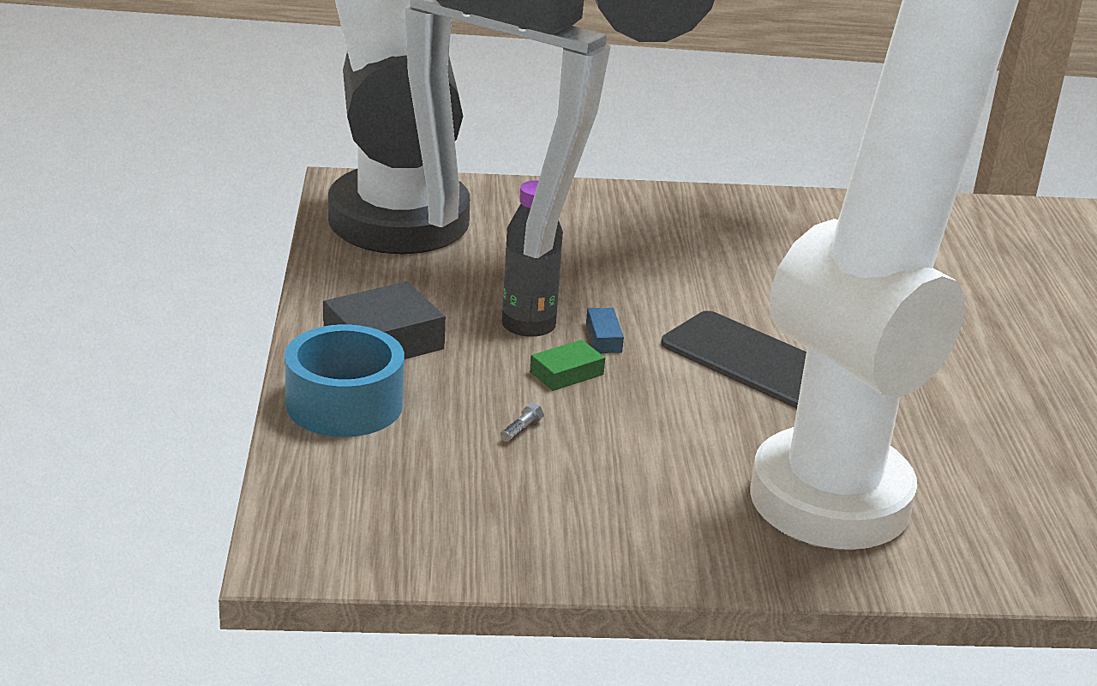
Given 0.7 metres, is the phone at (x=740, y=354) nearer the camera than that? no
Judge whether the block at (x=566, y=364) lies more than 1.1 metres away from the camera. yes
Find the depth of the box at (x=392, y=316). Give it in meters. around 1.42 metres
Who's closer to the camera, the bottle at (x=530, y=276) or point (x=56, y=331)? the bottle at (x=530, y=276)
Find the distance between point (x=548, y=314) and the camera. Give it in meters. around 1.47 metres
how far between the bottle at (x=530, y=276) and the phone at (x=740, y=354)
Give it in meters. around 0.20 metres
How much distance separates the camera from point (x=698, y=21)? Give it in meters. around 1.40 metres
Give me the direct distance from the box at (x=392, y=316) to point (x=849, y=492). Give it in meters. around 0.43 metres
